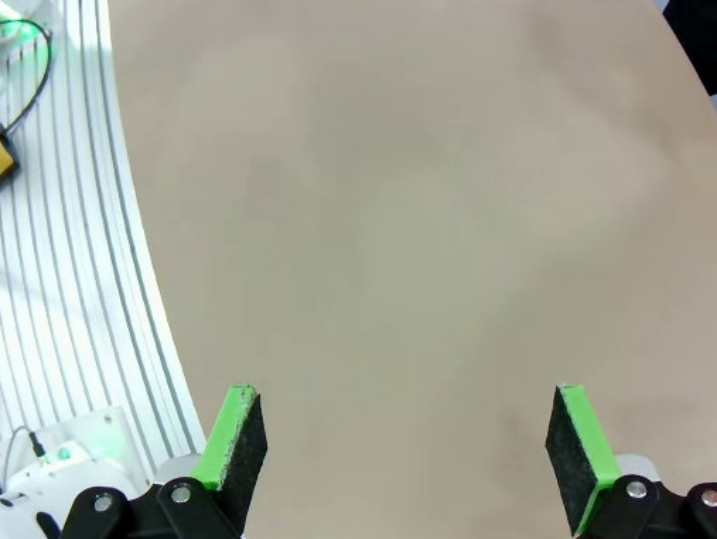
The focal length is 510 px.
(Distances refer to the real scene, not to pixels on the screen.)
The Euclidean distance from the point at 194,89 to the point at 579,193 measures 0.380 meters.
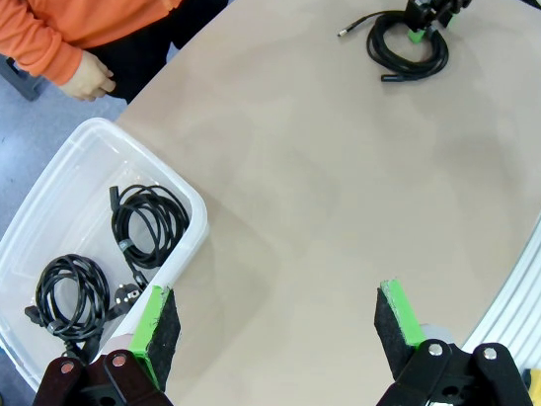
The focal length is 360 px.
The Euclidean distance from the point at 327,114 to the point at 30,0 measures 0.513 meters.
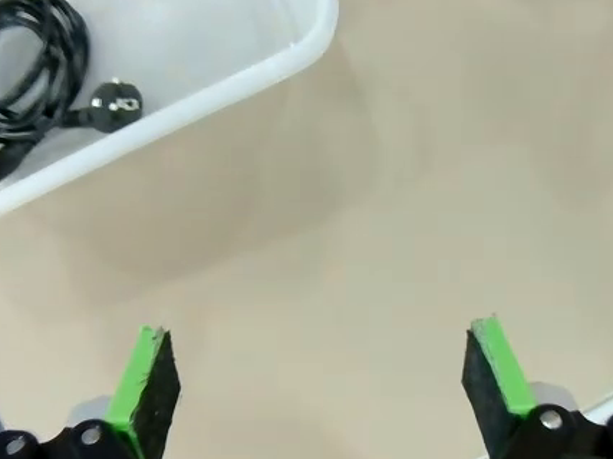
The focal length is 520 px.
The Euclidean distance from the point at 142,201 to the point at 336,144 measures 0.157 meters.
